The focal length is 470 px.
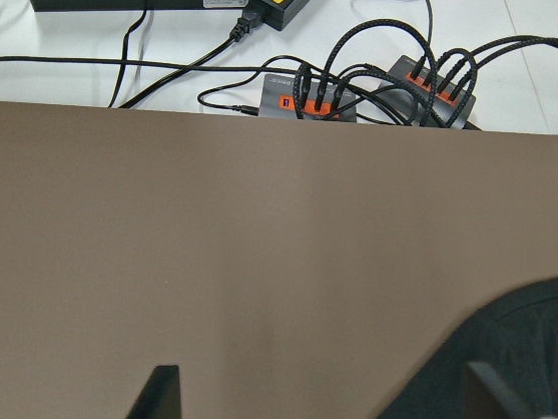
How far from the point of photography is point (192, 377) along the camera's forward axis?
0.861 ft

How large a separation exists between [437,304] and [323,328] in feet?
0.261

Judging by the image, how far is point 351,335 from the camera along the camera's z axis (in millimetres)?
286

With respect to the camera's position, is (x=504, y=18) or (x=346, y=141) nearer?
(x=346, y=141)

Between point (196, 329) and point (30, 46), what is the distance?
11.95 inches

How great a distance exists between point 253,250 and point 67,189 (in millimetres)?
125

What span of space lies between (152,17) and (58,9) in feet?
0.275

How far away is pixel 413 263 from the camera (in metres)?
0.315

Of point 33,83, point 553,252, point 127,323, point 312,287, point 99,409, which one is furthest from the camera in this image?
point 33,83

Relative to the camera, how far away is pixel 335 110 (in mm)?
398

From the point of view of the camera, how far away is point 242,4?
1.498 feet

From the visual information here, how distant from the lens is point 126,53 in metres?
0.411

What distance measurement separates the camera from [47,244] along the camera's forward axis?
284mm

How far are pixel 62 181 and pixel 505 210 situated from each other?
31.0 cm

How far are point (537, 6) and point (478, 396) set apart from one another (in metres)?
0.558

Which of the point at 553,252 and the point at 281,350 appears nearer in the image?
the point at 281,350

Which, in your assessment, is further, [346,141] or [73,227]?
[346,141]

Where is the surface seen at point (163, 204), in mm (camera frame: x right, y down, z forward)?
(-75, -3, 305)

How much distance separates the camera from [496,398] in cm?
12.0

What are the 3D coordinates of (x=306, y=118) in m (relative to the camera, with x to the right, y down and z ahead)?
(0.023, -0.077, 0.396)

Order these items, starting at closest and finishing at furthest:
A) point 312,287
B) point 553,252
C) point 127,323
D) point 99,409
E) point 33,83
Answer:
1. point 99,409
2. point 127,323
3. point 312,287
4. point 553,252
5. point 33,83

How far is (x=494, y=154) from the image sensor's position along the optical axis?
362mm

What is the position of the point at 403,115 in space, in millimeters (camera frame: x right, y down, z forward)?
(113, -85, 423)
